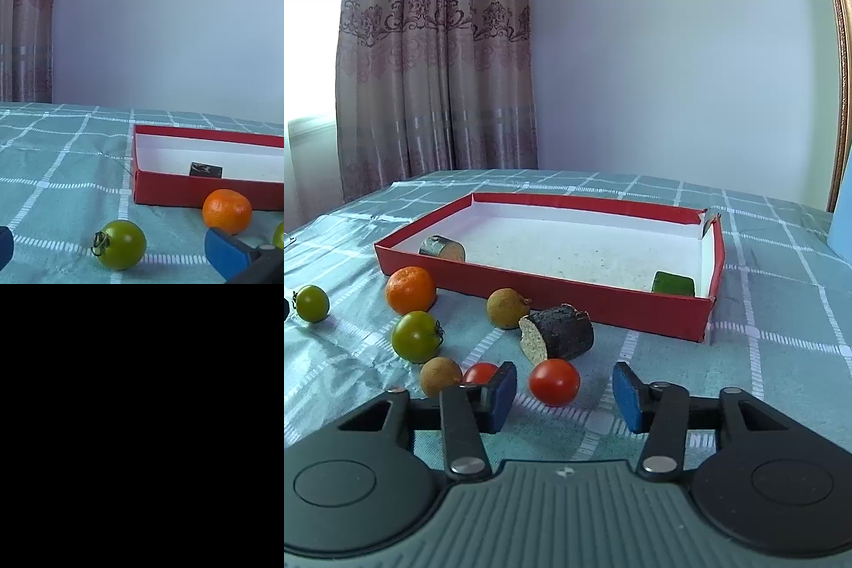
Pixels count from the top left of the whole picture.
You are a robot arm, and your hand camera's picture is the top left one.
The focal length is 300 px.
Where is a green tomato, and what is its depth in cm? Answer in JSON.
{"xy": [121, 245], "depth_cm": 18.4}
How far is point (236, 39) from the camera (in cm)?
108.2
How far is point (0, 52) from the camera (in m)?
1.01
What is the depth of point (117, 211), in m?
0.27
